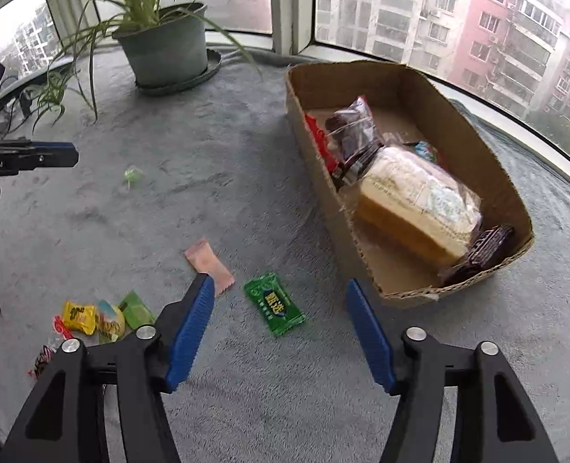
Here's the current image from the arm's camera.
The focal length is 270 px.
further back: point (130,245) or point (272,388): point (130,245)
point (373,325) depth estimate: 8 centimeters
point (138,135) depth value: 29 centimeters
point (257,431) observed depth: 15 centimeters
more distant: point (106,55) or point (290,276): point (106,55)
